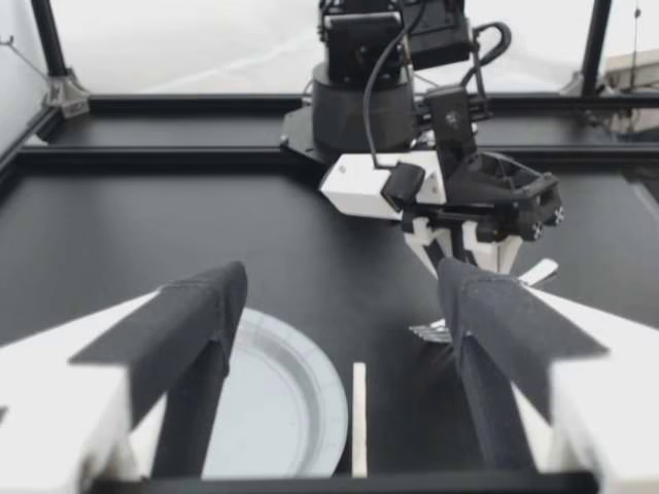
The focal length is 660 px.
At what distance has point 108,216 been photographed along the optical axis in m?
0.709

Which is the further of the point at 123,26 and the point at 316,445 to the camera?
the point at 123,26

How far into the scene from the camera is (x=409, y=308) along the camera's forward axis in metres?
0.569

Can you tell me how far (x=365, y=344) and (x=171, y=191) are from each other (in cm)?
33.9

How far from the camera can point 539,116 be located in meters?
0.905

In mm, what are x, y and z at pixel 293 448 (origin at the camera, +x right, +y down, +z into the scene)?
(-38, 138, 441)

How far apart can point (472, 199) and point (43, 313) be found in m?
0.383

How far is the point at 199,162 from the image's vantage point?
2.640ft

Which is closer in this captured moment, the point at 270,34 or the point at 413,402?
the point at 413,402

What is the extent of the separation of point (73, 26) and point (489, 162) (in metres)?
0.813

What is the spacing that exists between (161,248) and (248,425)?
26.0 centimetres

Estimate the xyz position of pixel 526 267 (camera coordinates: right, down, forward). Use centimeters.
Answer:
(16.5, 2.2, 61.5)

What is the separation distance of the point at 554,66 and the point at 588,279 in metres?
0.533

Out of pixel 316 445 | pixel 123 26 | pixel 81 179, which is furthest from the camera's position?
pixel 123 26

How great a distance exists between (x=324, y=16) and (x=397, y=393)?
393 mm

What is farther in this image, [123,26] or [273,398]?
[123,26]

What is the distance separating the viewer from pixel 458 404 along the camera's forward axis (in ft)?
1.561

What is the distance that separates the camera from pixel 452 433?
455mm

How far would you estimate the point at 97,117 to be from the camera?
93.6 centimetres

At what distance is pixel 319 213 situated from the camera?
704mm

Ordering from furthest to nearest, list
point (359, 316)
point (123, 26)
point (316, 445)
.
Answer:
point (123, 26), point (359, 316), point (316, 445)

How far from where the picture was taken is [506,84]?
3.418 ft

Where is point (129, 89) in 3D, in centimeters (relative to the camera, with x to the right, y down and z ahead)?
(-36.3, -25.5, 107.9)
